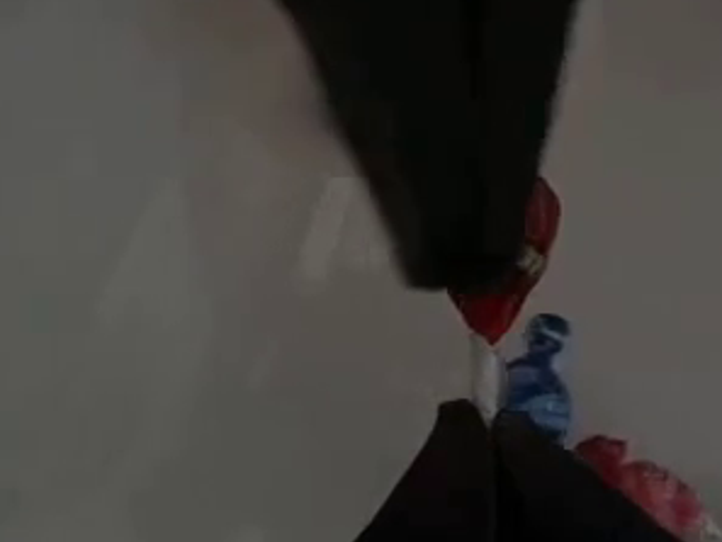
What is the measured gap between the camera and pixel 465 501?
7.5 centimetres

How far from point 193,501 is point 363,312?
0.240 ft

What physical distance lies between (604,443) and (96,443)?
135 millimetres

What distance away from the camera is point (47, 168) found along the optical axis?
10.46 inches

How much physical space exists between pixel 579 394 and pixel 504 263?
153 mm

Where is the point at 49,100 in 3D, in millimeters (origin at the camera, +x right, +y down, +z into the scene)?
(-107, -59, 284)

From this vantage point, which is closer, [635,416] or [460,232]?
[460,232]

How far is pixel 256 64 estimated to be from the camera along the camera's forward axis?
0.983ft

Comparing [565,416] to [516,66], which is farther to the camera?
[565,416]

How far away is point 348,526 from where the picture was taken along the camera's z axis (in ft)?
0.66

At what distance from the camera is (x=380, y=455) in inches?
8.36

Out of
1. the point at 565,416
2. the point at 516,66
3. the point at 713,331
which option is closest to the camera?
the point at 516,66

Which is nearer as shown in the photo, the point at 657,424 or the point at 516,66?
the point at 516,66

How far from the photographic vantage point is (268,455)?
8.33 inches

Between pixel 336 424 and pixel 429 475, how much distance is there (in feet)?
0.45

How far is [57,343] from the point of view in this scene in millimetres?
229

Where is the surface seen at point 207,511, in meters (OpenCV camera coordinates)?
(-0.039, 0.062, 0.202)

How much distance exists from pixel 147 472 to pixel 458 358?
0.09 meters

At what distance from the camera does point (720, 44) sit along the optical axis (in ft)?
1.06

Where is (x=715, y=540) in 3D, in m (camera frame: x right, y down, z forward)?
(0.095, 0.072, 0.201)

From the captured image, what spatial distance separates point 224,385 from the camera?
223 millimetres

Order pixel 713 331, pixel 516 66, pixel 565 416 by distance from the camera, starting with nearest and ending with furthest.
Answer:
pixel 516 66 → pixel 565 416 → pixel 713 331

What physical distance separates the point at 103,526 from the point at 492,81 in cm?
16.6
